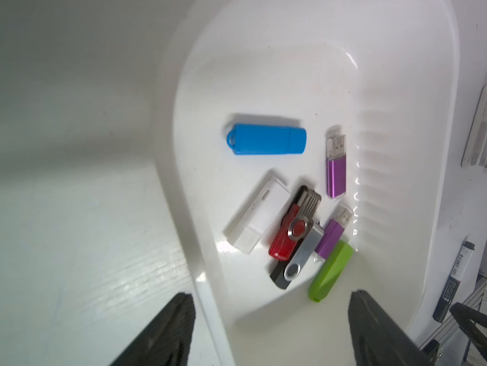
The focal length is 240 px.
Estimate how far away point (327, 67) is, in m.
0.161
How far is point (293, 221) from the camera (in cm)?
17.5
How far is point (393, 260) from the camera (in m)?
0.207
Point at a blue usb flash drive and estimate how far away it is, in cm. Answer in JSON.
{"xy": [265, 138], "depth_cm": 14.7}
